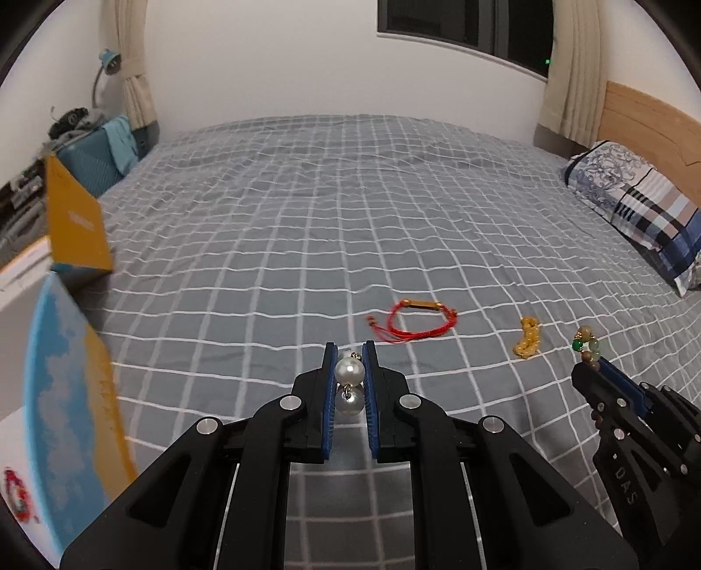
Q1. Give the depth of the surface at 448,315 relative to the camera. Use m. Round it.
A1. 0.26

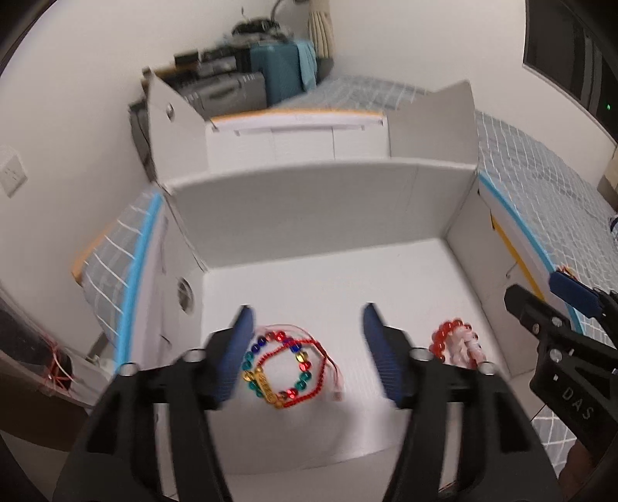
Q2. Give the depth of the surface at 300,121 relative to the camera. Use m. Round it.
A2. 0.38

